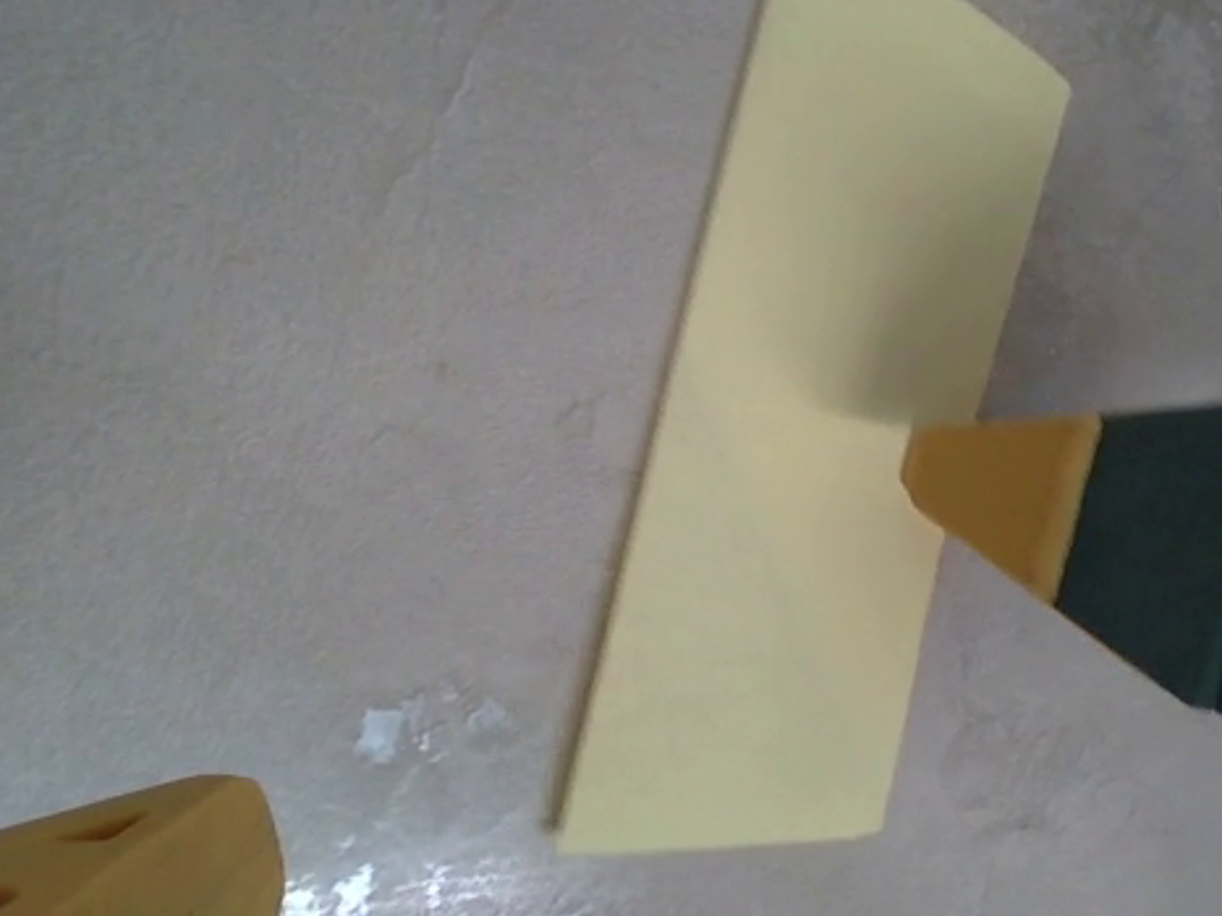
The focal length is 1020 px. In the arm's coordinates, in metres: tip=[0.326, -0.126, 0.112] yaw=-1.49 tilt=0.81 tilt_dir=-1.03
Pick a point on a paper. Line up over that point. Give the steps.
Paper: pixel (896, 126)
Spot straight below the gripper: (359, 593)
Gap right in the image: about 0.124 m
Gap up in the image: about 0.086 m
Image right, in the arm's axes = (cos(yaw), sin(yaw)) = (cos(-1.49), sin(-1.49)) = (0.081, -0.997)
Image up, in the arm's axes = (-sin(yaw), cos(yaw)) = (0.997, 0.081)
Move = gap right * image right + gap up * image up = 0.124 * (0.081, -0.997) + 0.086 * (0.997, 0.081) = (0.096, -0.117) m
Goal = tip + move = (0.326, -0.126) + (0.096, -0.117) = (0.422, -0.243) m
Distance to move = sqrt(0.096^2 + (-0.117)^2) = 0.151 m
Lined up already (within 0.02 m)? 0.151 >= 0.02, so no
